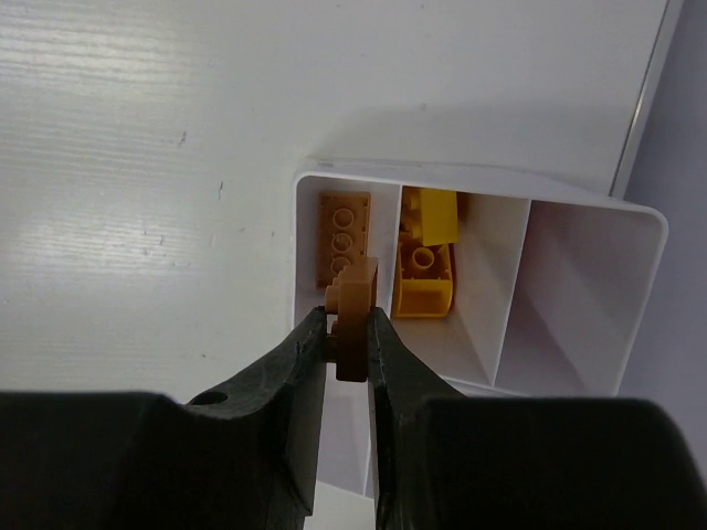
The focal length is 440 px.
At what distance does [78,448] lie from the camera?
0.104 feet

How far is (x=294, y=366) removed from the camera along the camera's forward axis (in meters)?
0.092

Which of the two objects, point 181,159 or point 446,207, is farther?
point 181,159

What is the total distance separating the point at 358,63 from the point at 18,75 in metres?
0.188

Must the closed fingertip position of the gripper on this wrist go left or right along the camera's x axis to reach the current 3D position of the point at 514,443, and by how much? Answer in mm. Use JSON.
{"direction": "right", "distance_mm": 16}

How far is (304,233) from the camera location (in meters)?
0.227

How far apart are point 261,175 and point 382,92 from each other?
0.090 m

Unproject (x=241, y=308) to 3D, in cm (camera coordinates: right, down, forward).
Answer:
(-8.5, 3.2, 30.3)

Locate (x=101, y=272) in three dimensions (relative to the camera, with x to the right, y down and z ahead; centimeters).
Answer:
(-17.0, 0.6, 28.0)

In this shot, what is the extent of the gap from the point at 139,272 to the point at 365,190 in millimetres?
159

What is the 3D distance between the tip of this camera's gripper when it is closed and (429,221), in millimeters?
95

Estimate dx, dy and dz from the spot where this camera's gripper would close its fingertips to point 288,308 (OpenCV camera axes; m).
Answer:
(-0.047, 0.014, 0.158)

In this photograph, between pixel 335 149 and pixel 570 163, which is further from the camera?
pixel 570 163

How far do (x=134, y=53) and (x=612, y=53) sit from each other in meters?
0.288

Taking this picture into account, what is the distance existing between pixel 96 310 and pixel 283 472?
0.277 m

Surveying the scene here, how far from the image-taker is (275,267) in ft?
0.968

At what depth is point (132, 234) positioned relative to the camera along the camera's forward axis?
27.4 centimetres

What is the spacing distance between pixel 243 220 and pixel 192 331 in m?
0.090

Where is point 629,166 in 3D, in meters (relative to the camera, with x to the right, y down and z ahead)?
(0.192, -0.070, 0.310)

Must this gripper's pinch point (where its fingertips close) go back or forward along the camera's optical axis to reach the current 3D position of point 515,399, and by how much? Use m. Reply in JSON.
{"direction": "back", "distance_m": 0.115}

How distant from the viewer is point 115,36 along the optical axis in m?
0.235

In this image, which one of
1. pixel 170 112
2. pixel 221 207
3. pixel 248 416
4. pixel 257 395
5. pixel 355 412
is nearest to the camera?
pixel 248 416

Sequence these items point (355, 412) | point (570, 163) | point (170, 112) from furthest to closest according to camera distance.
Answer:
point (355, 412)
point (570, 163)
point (170, 112)

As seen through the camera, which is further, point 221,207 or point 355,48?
point 221,207

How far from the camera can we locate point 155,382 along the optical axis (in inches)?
12.40

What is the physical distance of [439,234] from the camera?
0.751 ft

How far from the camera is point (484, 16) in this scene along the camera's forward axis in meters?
0.255
